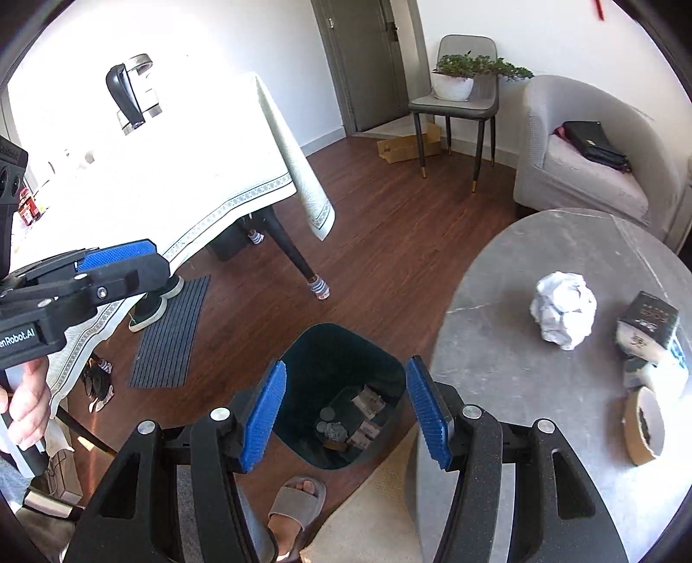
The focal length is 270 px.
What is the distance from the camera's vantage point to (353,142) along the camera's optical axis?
1.913m

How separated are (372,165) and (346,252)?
2.705 ft

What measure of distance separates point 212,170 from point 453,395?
51.9 cm

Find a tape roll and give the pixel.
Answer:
[645, 427]

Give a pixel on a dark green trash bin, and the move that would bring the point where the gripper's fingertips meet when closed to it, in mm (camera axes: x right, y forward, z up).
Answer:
(342,390), offset (-9, 548, -227)

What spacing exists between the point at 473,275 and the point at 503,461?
0.541 ft

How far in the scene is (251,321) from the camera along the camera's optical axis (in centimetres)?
91.3

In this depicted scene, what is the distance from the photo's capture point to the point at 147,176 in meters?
0.335

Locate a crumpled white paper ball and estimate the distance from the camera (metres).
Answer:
(563, 310), 0.126 metres

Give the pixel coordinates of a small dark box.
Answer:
(648,325)

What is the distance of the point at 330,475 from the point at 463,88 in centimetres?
158.2

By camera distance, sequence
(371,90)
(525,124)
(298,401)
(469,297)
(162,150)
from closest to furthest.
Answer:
(469,297) → (162,150) → (298,401) → (525,124) → (371,90)

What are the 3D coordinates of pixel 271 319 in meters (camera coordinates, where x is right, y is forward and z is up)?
(-0.257, 0.901, -0.096)

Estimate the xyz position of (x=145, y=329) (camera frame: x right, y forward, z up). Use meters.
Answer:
(-0.973, 1.020, -0.185)

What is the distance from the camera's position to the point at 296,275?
3.330 feet

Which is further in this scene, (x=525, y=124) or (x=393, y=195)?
(x=393, y=195)

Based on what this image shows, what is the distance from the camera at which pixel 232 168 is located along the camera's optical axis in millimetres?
443

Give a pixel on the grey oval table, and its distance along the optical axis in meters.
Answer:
[519, 368], 0.143 meters

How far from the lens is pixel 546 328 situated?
0.140 meters

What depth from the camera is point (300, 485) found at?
511 mm

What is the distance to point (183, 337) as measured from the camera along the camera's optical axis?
0.937 meters

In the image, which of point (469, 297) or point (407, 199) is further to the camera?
point (407, 199)
